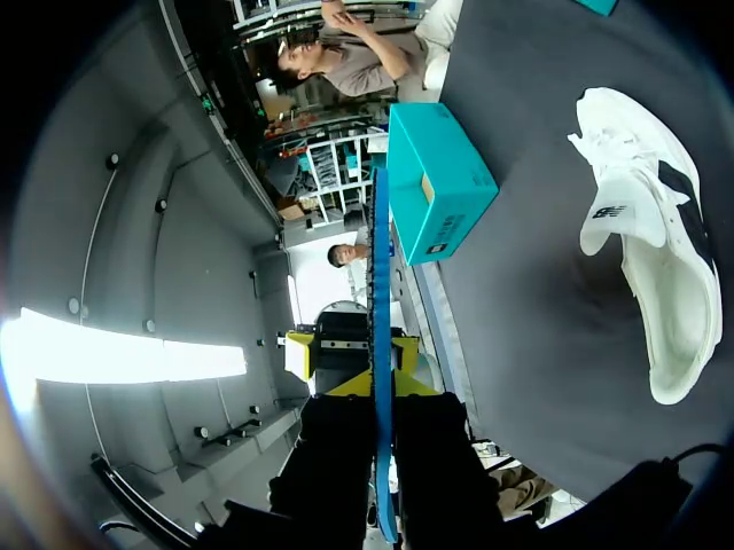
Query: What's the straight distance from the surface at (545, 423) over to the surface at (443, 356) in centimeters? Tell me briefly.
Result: About 80.4 cm, straight-line.
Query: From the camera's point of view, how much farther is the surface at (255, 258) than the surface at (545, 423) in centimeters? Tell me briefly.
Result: 454.2 cm.
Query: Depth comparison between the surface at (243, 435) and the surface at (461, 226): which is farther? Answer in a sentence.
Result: The surface at (243, 435) is the farther one.
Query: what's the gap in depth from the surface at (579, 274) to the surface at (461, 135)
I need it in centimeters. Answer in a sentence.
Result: It's 18.0 cm farther away.
